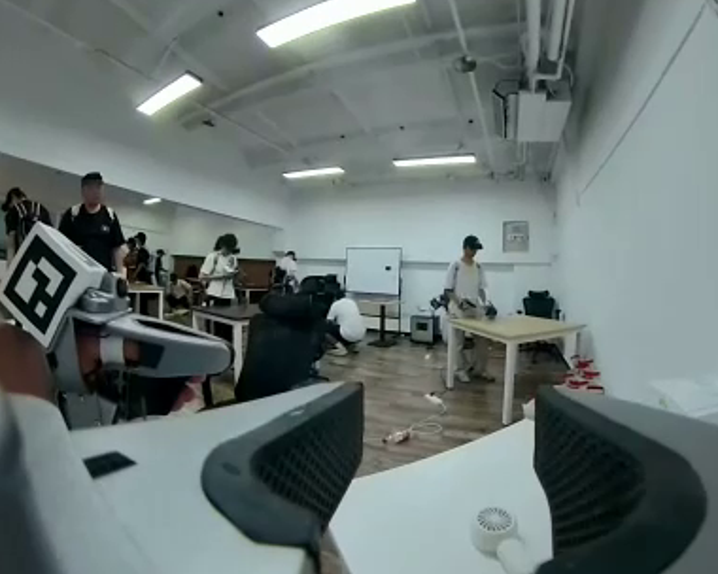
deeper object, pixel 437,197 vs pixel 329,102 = Pixel 437,197
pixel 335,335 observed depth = 441 cm
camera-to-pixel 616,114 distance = 122 cm
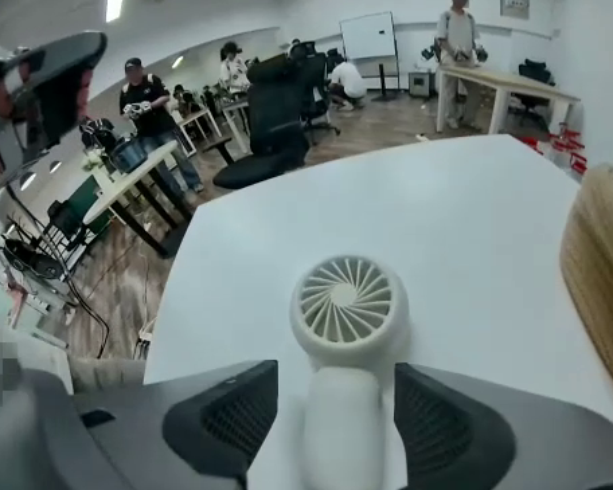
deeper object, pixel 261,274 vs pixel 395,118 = Pixel 395,118
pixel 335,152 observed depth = 238 cm
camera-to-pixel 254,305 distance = 23 cm
